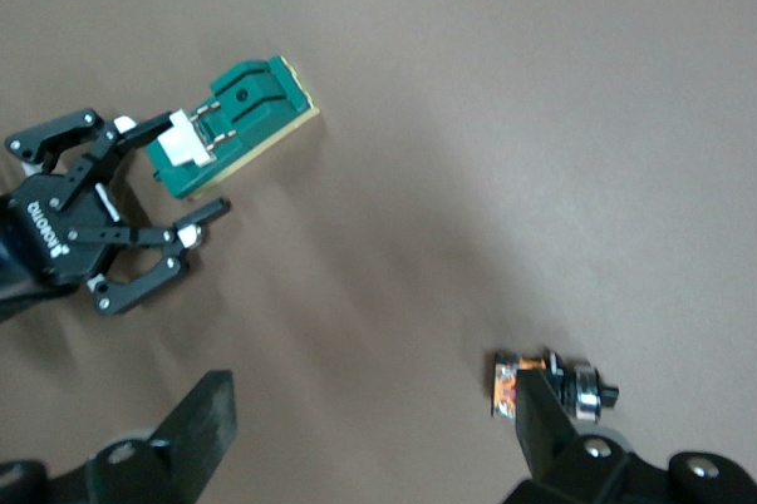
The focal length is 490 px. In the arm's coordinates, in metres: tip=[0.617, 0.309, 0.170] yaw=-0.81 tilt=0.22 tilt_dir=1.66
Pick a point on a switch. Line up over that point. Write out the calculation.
Switch: at (240, 120)
Going straight down, the gripper lands at: (432, 300)
Offset right in the picture ≈ -0.120 m
Offset up in the picture ≈ 0.122 m
Picture right, in the arm's axes = (cos(yaw), sin(yaw)) = (cos(-0.81), sin(-0.81)) = (0.689, -0.724)
Picture up, in the arm's axes = (-sin(yaw), cos(yaw)) = (0.724, 0.689)
Move = offset right * picture right + offset up * picture up = -0.120 * (0.689, -0.724) + 0.122 * (0.724, 0.689) = (0.006, 0.171) m
Target = tip + move = (0.617, 0.309) + (0.006, 0.171) = (0.623, 0.480) m
Length of the move = sqrt(0.006^2 + 0.171^2) = 0.171 m
Lined up already (within 0.02 m)? 0.171 >= 0.02, so no
